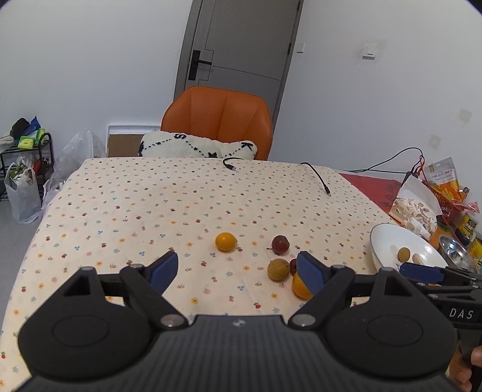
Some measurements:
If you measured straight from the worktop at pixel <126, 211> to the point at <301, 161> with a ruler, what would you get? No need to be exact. Around 143 cm
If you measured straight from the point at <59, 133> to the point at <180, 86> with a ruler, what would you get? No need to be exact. Around 101 cm
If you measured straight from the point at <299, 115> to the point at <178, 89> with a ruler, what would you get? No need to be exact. Around 91 cm
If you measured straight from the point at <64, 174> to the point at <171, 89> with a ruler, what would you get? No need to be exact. Around 98 cm
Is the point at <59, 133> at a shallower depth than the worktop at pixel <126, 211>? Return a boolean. False
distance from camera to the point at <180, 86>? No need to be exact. Around 144 cm
